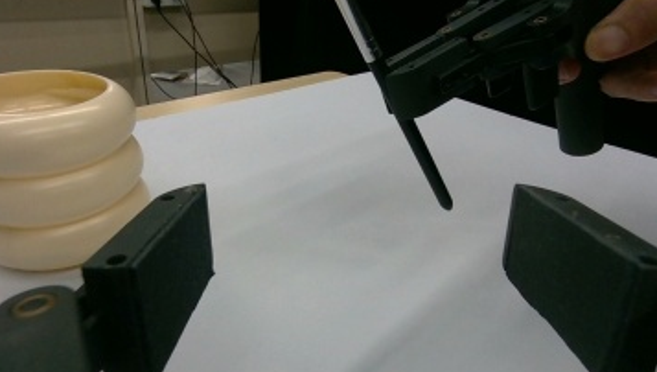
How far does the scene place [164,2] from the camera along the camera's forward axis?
5.043 feet

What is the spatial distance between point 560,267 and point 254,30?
1.984 metres

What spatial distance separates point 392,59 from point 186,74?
177.3 centimetres

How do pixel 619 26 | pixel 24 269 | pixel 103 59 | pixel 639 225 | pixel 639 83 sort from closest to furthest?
pixel 619 26
pixel 639 83
pixel 24 269
pixel 639 225
pixel 103 59

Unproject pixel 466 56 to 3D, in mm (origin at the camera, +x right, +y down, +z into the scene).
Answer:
(62, -58, 179)

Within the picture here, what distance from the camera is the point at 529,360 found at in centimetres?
22.1

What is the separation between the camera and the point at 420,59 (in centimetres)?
17.9

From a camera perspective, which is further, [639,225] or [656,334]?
[639,225]

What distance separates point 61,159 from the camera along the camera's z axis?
0.207m

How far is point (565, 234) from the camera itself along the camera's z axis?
0.262ft

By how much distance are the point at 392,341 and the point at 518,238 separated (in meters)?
0.148

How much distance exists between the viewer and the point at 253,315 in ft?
0.750

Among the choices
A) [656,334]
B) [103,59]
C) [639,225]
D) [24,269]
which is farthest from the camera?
[103,59]

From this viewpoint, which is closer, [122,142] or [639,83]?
[639,83]

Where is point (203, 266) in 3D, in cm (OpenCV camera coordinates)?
(-2.9, 1.9, 9.4)

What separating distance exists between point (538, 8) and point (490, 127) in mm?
358

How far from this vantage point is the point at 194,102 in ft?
1.839

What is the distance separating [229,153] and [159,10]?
1.456 m

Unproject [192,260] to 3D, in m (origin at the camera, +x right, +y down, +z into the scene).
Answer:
(-0.030, 0.016, 0.087)

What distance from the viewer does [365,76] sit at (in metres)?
0.679

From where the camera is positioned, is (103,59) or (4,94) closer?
(4,94)

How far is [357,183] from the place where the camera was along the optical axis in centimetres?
37.1

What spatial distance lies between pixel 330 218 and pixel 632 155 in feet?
1.316
